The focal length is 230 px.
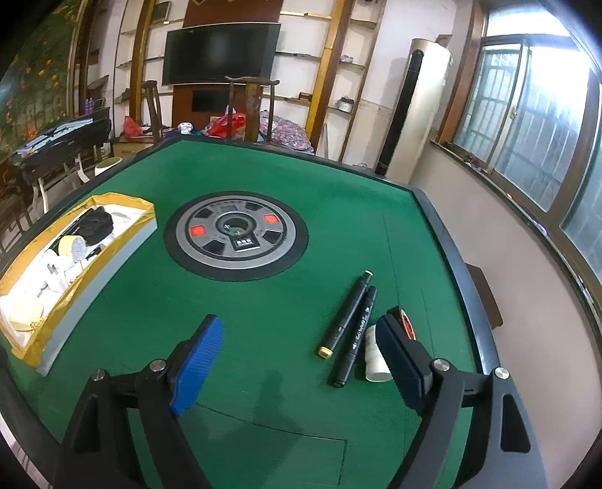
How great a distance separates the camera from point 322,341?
0.236m

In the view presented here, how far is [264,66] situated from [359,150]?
48.19 inches

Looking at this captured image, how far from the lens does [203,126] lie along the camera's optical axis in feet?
6.701

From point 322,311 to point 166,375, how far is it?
21.7 cm

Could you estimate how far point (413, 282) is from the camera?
13.19 inches

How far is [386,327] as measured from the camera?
97 millimetres

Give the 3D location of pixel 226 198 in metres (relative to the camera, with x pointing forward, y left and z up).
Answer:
(0.413, 0.138, 0.104)

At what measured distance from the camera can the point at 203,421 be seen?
148 millimetres

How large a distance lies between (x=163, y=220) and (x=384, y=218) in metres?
0.432

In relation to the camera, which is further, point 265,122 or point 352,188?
point 265,122

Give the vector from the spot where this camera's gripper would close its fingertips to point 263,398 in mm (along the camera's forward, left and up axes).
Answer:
(49, 34, -95)

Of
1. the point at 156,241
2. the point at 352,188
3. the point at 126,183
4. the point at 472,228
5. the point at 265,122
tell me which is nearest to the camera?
the point at 156,241

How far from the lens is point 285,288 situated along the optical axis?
0.931 ft

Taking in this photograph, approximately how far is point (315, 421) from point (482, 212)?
4.527ft

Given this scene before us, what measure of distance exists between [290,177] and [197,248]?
12.32 inches

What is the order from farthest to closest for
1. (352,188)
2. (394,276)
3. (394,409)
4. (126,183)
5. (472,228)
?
(472,228) > (352,188) > (126,183) > (394,276) > (394,409)

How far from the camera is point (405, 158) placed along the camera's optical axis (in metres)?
1.665

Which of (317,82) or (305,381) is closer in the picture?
(305,381)

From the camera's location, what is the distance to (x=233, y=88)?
1.133 meters

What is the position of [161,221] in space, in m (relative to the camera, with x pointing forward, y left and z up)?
(0.330, 0.226, 0.052)

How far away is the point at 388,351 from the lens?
0.090m

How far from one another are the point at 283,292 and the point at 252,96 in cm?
150.0

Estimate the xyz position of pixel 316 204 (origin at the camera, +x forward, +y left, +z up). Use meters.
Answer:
(0.454, -0.033, 0.096)

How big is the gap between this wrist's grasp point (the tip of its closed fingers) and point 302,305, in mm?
141

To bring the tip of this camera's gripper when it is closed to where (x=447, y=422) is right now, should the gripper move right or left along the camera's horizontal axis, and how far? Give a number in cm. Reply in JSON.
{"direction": "right", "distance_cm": 3.9}

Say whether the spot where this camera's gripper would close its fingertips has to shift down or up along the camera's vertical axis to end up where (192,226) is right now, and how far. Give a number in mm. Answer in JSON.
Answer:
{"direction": "up", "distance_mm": 79}

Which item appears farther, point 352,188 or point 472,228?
point 472,228
